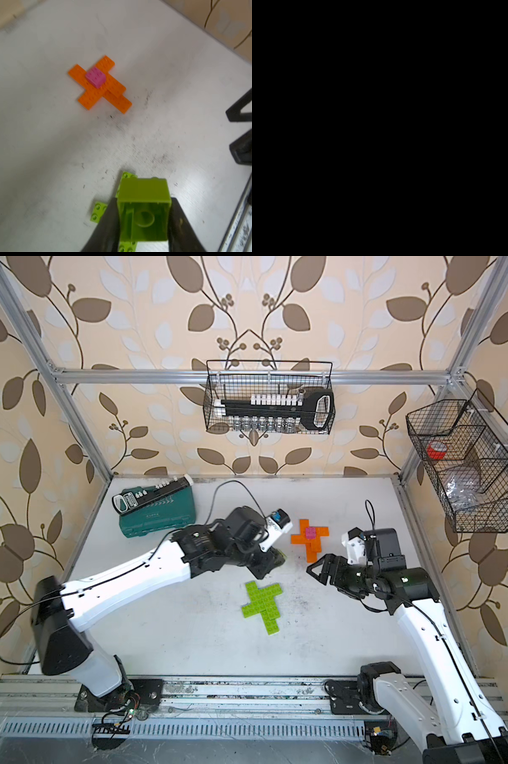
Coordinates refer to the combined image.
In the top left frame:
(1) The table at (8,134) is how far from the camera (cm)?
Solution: Roughly 33.0 centimeters.
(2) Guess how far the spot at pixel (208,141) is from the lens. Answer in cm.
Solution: 31.9 centimeters from the camera.
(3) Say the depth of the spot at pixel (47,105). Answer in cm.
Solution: I'd estimate 34.7 centimeters.
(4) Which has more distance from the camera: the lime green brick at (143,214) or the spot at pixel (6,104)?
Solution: The spot at pixel (6,104) lies farther out.
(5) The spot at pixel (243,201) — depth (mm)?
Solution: About 281 millimeters from the camera.
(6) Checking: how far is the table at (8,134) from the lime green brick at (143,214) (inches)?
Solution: My estimate is 13.9 inches.
